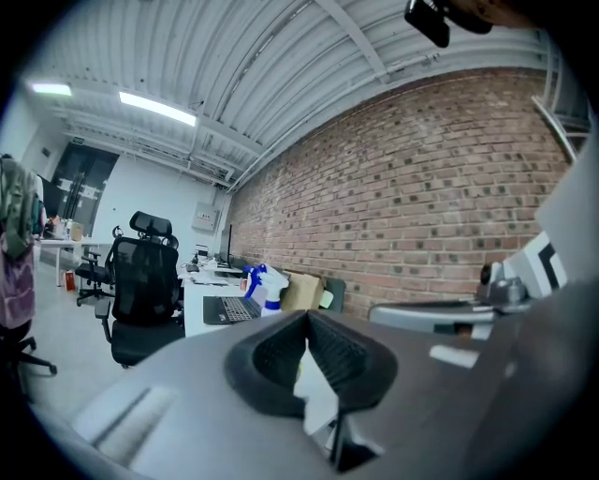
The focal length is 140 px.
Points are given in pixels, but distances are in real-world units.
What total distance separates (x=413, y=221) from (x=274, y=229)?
1.102m

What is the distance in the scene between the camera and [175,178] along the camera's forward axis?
84.12 inches

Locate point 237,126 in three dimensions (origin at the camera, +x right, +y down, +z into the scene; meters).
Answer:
(-0.899, -1.609, 1.597)

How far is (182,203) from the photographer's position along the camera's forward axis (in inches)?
89.71

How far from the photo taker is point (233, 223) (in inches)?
93.28

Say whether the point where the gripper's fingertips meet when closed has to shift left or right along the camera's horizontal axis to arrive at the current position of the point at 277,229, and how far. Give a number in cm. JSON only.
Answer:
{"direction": "left", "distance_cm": 22.2}

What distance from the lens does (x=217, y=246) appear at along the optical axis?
8.959ft

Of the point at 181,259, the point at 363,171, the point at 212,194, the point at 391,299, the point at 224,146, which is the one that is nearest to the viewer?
the point at 391,299

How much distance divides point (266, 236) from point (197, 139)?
6.869ft

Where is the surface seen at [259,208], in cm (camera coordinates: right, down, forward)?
(-50.5, -37.8, 169.4)

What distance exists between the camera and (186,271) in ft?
3.987

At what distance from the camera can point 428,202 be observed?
50.8cm

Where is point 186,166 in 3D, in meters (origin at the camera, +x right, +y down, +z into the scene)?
(-2.197, -1.405, 2.117)

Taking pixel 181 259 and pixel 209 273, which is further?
pixel 181 259

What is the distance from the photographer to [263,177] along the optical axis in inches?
74.20

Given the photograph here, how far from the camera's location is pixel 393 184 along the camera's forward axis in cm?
64.3

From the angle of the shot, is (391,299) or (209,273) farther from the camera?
(209,273)

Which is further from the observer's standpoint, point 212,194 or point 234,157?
point 212,194

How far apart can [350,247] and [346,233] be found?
8.3cm

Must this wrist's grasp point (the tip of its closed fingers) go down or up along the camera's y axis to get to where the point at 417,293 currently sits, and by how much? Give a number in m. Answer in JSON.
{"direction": "down", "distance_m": 0.176}

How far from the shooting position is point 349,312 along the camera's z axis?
65.3cm

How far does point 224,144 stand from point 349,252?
2532 mm

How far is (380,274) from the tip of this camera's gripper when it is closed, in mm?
628

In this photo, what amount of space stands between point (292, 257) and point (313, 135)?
4.103ft

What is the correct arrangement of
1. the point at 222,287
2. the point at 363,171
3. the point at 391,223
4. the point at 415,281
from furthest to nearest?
the point at 222,287, the point at 363,171, the point at 391,223, the point at 415,281

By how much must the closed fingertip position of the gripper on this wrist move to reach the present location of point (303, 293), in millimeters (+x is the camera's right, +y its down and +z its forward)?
(8, 204, 525)

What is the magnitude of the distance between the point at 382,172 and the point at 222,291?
1.288m
